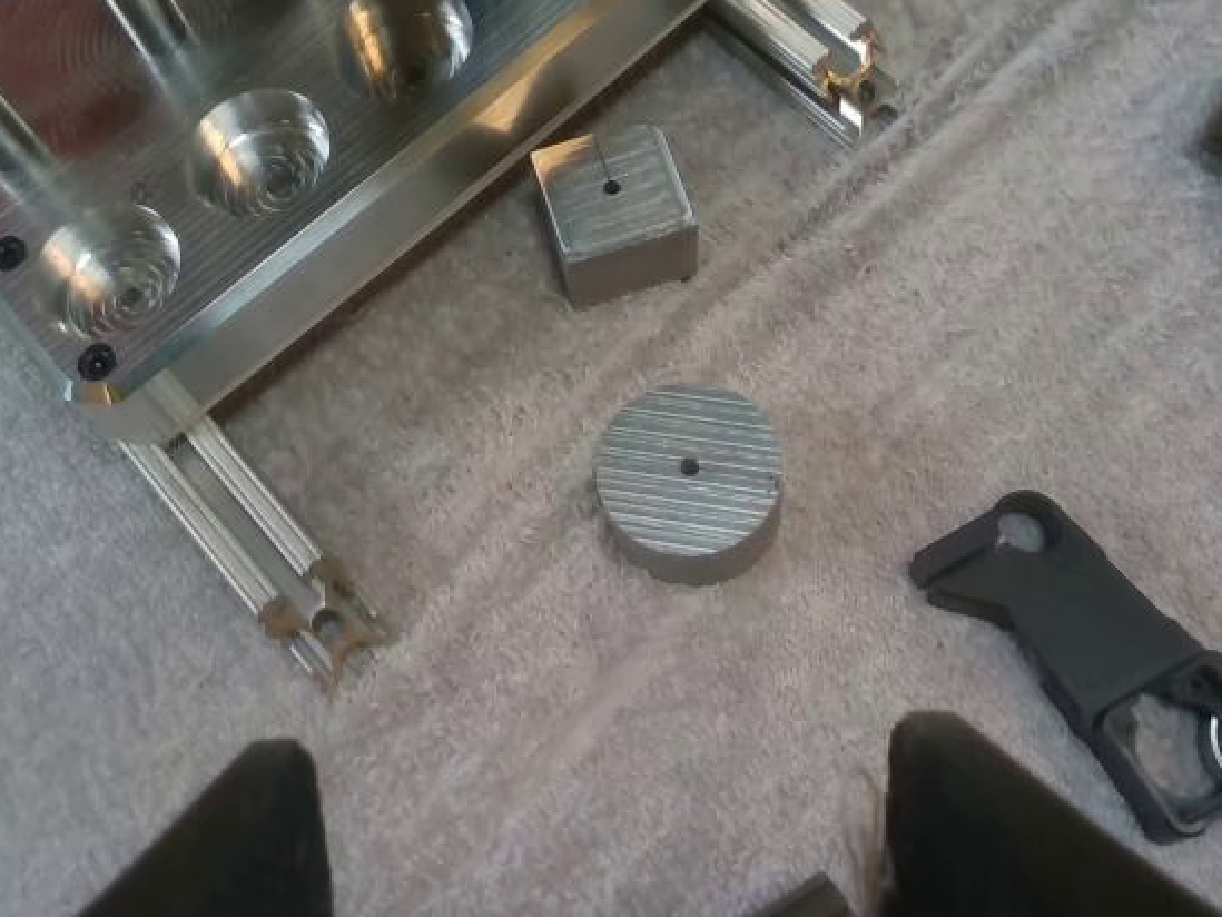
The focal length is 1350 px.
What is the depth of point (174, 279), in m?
0.368
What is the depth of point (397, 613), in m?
0.382
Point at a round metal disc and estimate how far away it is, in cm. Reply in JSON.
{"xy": [691, 481], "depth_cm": 35.5}
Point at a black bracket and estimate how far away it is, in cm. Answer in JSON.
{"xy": [1089, 639], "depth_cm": 34.1}
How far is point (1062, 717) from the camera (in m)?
0.347
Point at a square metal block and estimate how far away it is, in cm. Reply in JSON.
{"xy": [615, 212], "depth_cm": 38.8}
